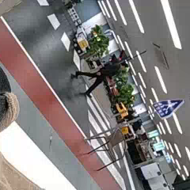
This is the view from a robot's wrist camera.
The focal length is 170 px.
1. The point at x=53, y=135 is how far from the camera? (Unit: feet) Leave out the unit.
8.0
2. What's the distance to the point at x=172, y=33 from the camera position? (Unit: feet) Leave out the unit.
13.4
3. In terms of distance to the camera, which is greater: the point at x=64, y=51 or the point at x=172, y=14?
point at x=64, y=51
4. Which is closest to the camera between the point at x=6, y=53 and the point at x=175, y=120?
point at x=6, y=53
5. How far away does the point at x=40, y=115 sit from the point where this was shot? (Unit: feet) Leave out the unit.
7.7
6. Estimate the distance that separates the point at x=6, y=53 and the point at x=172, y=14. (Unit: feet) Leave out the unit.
11.0
